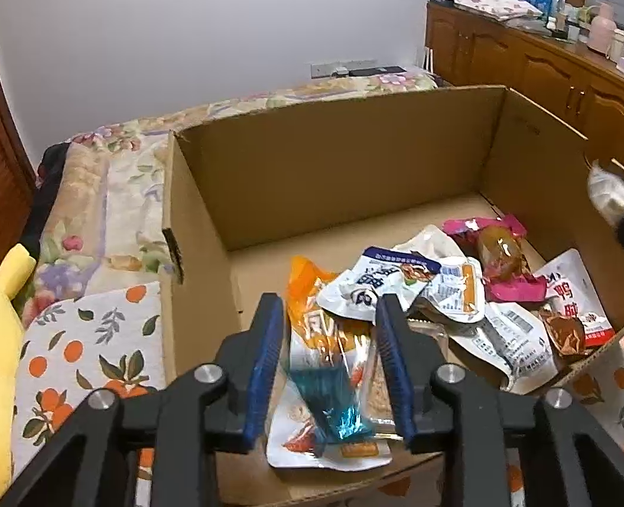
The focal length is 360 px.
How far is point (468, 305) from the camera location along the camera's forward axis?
240mm

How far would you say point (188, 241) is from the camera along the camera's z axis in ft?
0.626

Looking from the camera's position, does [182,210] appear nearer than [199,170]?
Yes

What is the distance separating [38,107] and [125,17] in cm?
71.0

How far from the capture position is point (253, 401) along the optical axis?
0.256ft

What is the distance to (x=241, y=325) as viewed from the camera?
0.265m

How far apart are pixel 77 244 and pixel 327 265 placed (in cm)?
57.5

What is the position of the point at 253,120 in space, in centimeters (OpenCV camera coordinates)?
(-4.2, -9.4, 24.5)

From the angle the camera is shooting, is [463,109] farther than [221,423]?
Yes

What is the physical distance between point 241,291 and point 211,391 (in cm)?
21.5

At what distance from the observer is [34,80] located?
134.9 centimetres

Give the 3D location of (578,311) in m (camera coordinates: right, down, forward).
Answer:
(0.211, 0.053, 0.231)

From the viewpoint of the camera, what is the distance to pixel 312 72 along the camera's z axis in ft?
6.194

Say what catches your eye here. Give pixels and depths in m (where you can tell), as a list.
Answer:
- wooden cabinet (571, 91): 1.071 m
- orange-print cloth (85, 351): 0.249 m
- open cardboard box (334, 174): 0.296 m
- blue foil packet (328, 404)

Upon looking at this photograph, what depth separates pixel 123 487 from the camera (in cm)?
5.7

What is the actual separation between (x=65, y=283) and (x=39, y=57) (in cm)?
160.9

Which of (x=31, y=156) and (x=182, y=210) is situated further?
(x=31, y=156)

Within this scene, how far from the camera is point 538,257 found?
11.56 inches
